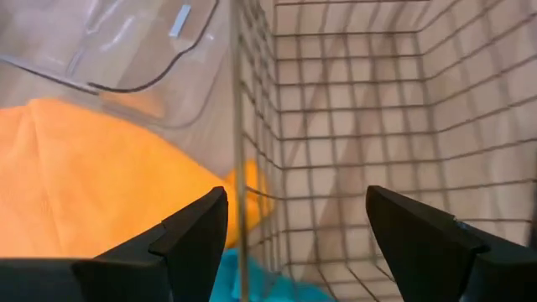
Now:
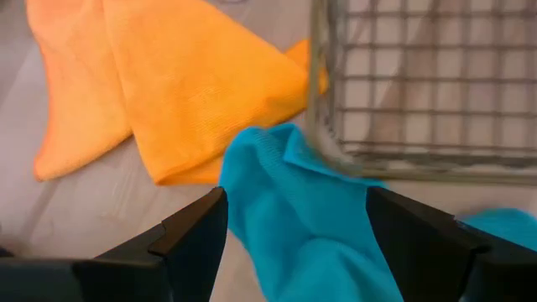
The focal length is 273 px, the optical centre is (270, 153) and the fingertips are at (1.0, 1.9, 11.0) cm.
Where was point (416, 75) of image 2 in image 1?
[349, 190]
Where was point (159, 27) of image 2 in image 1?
[100, 166]
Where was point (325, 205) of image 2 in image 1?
out of view
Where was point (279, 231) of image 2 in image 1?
out of view
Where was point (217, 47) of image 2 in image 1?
[160, 183]
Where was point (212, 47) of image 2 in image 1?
[155, 183]
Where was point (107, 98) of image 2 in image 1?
[40, 241]
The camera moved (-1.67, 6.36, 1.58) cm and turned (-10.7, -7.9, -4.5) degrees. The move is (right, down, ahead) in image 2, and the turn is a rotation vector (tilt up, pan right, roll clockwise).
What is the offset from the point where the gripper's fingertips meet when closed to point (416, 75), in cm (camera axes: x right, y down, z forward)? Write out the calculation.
Match in image 1: (349, 190)
Lens distortion: small
Without the rotation = (349, 190) rotated by (10.7, 7.9, 4.5) degrees = (389, 147)
Disparity in y = 147 - 75 = 72 px
Pixels from centre = 147 - 153 = -6 px
Depth = (focal length · move down - pixels from centre · move ahead) / disparity = (273 · 6.36 - (-6) · 1.58) / 72 = (1736.28 - (-9.48)) / 72 = 1745.76 / 72 = 24.2 cm
Right of the camera = (x - centre x) · depth / focal length = (416 - 270) · 24.2 / 273 = 12.9 cm
Down from the camera = (y - centre y) · depth / focal length = (75 - 153) · 24.2 / 273 = -6.9 cm
From the fingertips = (right, down, depth) - fingertips = (12.9, -6.9, 24.2) - (1.0, 1.9, 11.0) = (11.9, -8.8, 13.2) cm
Between the fingers? no
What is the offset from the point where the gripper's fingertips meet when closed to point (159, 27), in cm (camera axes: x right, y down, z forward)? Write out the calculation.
Match in image 1: (100, 166)
Lens distortion: small
Without the rotation = (100, 166) rotated by (10.7, 7.9, 4.5) degrees = (148, 104)
Disparity in y = 104 - 27 = 77 px
Pixels from centre = 104 - 153 = -49 px
Depth = (focal length · move down - pixels from centre · move ahead) / disparity = (273 · 6.36 - (-49) · 1.58) / 77 = (1736.28 - (-77.42)) / 77 = 1813.7 / 77 = 23.6 cm
Right of the camera ≈ -9.7 cm
Down from the camera ≈ -11.1 cm
From the fingertips = (right, down, depth) - fingertips = (-9.7, -11.1, 23.6) - (1.0, 1.9, 11.0) = (-10.7, -13.0, 12.6) cm
Between the fingers? no
